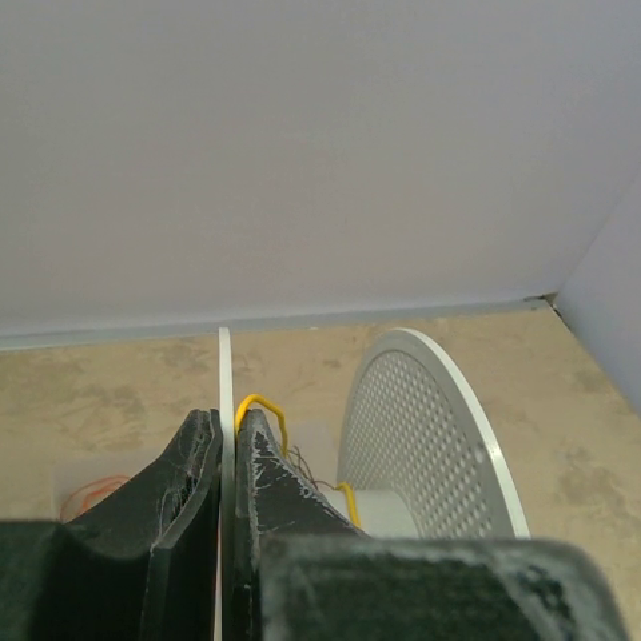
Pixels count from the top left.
(1) The gripper tips — how far from the white perforated plastic spool at (x=421, y=450), in inches? Tell me briefly.
Solution: The white perforated plastic spool at (x=421, y=450) lies roughly 2.6 inches from the fingertips.
